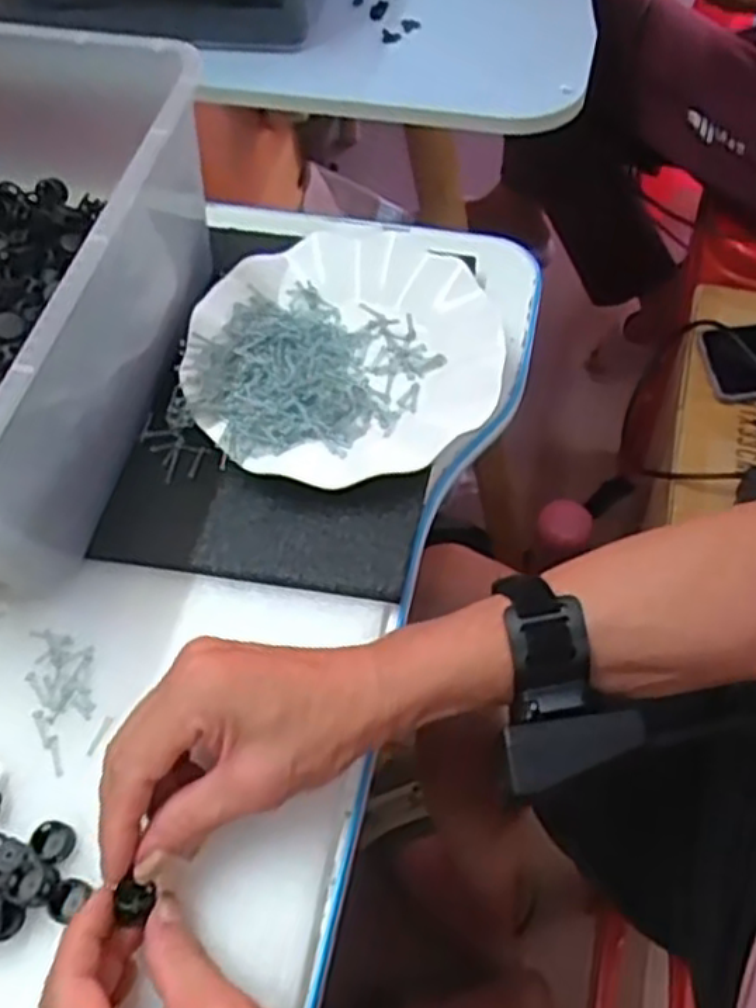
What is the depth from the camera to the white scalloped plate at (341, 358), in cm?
53.2
